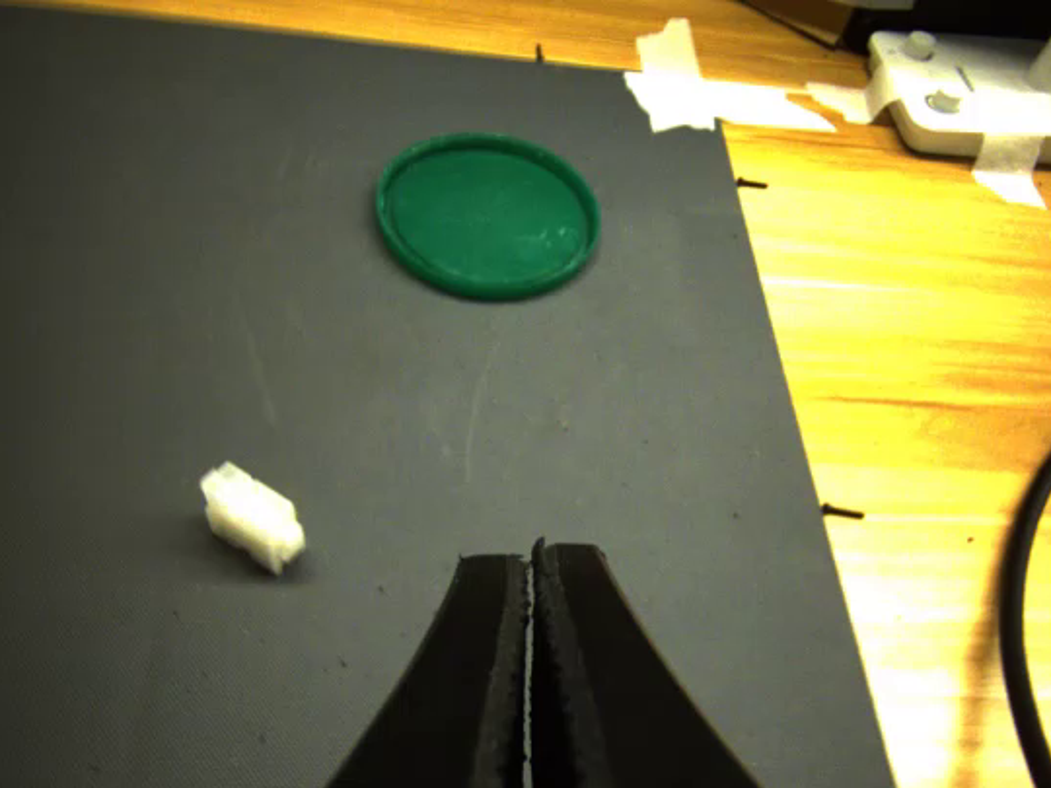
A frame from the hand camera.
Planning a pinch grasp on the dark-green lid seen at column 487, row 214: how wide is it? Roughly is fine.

About 0.08 meters, judging by the image.

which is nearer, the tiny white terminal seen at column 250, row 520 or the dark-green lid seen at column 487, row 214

The tiny white terminal is in front.

